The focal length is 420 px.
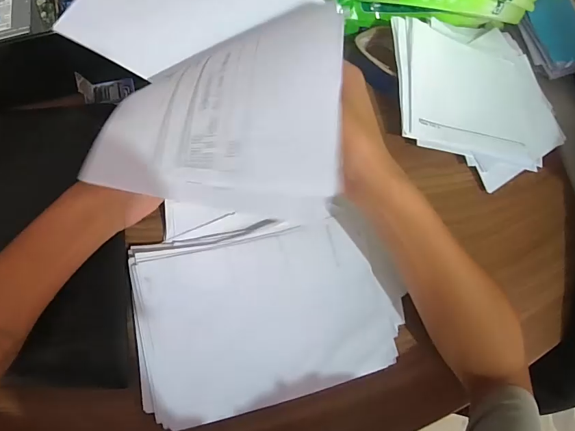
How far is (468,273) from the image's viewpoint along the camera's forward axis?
32.8 cm

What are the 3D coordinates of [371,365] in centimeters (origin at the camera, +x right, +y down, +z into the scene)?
(8.4, 13.9, 37.3)

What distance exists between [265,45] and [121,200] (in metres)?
0.155

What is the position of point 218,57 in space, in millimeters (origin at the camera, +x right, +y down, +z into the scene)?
(-44, -108, 271)

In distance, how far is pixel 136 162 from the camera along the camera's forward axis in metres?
0.239

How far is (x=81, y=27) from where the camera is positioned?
30.2 cm

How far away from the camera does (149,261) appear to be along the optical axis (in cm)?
34.8

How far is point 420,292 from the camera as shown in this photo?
0.367 metres

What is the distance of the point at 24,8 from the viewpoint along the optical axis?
303 mm

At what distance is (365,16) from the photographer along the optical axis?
481mm

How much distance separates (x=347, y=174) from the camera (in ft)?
1.090

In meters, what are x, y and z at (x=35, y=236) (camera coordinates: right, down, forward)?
(-0.175, 0.019, 0.259)

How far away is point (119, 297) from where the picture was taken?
33.9 centimetres
